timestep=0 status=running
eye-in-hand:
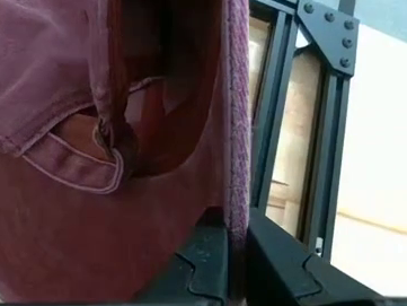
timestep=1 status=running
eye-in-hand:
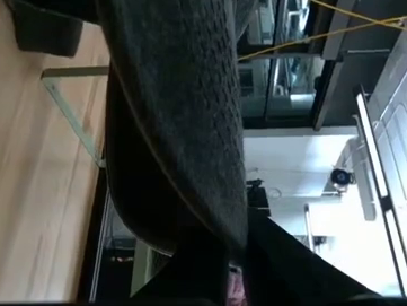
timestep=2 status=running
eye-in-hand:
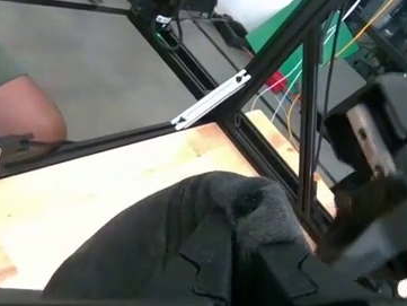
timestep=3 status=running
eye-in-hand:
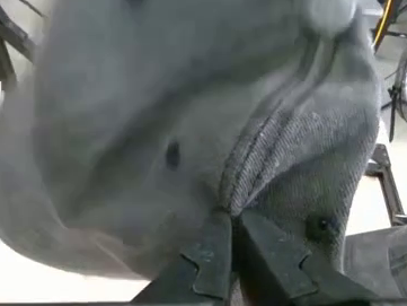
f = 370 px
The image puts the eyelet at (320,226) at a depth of 12.0 cm.
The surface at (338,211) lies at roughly 12.0 cm from the camera.
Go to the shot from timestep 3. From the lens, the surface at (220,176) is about 11.2 cm away.
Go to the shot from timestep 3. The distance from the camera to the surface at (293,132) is 11.5 cm.
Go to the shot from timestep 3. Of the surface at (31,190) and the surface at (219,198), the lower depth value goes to the surface at (219,198).
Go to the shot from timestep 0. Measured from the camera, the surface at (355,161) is 31.4 cm away.
